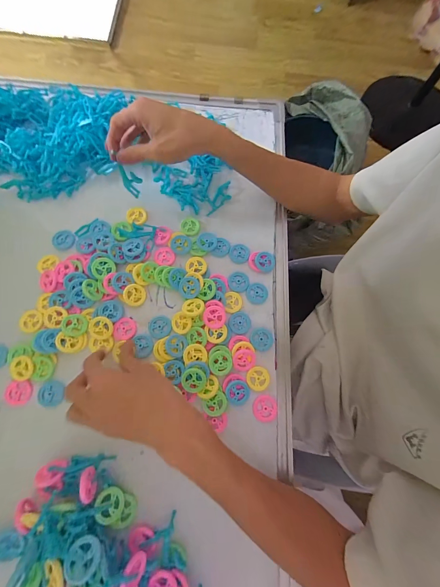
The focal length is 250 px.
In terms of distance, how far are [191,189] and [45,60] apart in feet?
4.526

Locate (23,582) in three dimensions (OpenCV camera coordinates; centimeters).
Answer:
(-17.2, 25.3, 22.2)

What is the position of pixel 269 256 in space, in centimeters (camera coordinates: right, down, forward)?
(7.2, -5.4, 36.7)

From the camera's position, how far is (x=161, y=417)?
0.753 ft

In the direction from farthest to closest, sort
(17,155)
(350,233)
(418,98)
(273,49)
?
(273,49) → (418,98) → (350,233) → (17,155)

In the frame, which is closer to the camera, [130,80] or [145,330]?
[145,330]

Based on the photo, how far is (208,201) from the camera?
39.2 cm

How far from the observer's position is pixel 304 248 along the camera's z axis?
81.2 centimetres

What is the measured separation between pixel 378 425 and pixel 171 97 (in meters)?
0.599

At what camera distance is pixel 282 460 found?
0.299 metres

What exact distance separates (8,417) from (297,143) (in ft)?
3.062

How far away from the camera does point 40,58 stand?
1139mm

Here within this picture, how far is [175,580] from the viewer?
250 mm

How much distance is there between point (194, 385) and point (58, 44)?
1.613 metres

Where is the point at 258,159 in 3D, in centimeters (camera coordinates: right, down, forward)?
(4.9, -16.9, 32.0)

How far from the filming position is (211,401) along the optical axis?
1.012 ft

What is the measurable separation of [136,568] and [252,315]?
278mm

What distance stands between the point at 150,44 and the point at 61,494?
161.5 centimetres

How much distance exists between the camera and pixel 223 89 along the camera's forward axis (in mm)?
1161

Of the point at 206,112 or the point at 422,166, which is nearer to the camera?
the point at 422,166

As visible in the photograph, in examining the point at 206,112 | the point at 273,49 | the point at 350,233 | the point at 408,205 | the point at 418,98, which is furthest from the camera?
the point at 273,49

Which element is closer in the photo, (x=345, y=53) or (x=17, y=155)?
(x=17, y=155)

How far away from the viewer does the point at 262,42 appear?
121.4 centimetres
